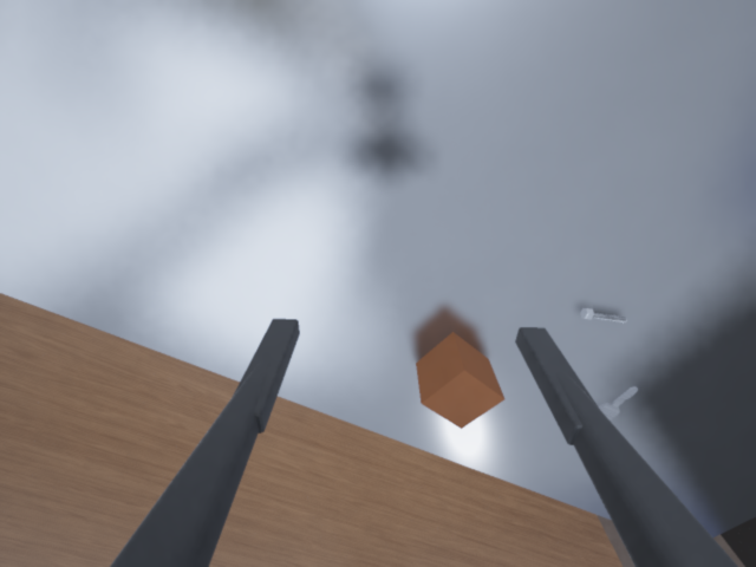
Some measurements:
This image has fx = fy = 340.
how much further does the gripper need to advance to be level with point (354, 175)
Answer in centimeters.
15.9 cm.

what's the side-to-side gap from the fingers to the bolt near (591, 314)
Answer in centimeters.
Something like 17.1 cm to the right.

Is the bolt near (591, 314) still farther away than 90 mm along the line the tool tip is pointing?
yes

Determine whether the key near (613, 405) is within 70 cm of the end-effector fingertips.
yes

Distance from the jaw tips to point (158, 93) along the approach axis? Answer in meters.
Roughly 0.157 m.

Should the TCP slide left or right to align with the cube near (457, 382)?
Right for the cube near (457, 382).

